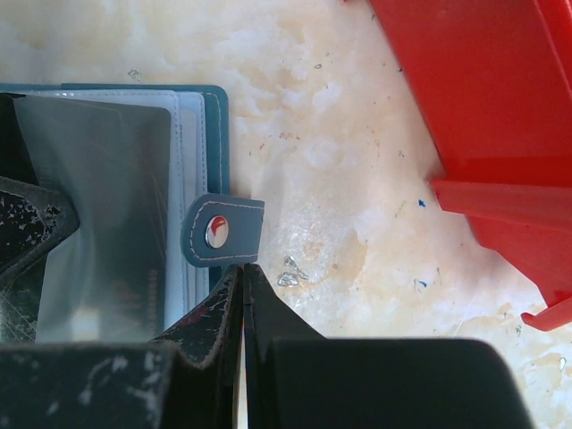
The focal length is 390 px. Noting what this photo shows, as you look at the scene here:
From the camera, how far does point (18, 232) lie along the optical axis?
0.321 feet

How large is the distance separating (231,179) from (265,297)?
0.188 ft

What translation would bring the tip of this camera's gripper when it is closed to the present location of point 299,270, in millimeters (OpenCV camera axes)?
(21, 1, 9)

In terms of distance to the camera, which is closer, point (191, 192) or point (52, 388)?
point (52, 388)

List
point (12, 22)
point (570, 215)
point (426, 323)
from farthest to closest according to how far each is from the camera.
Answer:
point (426, 323) > point (12, 22) > point (570, 215)

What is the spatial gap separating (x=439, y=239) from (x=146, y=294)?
0.12 meters

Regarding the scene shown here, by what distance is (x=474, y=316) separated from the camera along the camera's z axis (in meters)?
0.18

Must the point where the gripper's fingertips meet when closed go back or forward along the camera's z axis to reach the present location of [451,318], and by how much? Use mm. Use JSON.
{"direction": "forward", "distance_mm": 26}

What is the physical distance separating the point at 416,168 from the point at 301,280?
66 mm

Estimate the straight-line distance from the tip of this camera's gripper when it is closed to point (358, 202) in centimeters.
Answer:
5.3

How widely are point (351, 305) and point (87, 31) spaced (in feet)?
0.48

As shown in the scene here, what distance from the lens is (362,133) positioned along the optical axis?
0.16 metres

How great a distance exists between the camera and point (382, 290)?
0.17 meters

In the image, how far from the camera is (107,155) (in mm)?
124

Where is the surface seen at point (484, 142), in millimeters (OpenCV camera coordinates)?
(65, -23, 131)

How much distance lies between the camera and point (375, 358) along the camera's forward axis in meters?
0.03

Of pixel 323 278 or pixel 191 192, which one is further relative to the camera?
pixel 323 278

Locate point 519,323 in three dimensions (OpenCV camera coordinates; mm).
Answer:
(106, 50, 182)

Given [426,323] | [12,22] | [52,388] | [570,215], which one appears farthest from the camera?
[426,323]

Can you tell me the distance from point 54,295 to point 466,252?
16.3cm

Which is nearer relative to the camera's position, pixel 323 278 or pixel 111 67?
pixel 111 67

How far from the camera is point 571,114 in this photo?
0.303ft

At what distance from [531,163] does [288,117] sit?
3.15 inches

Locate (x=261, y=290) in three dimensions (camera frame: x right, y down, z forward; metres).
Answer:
(-0.007, 0.022, 0.111)

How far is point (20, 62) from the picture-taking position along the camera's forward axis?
0.13 metres

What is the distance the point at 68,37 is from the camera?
0.424 feet

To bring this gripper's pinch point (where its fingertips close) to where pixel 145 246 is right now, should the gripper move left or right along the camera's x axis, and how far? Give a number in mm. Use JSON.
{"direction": "left", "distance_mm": 33}
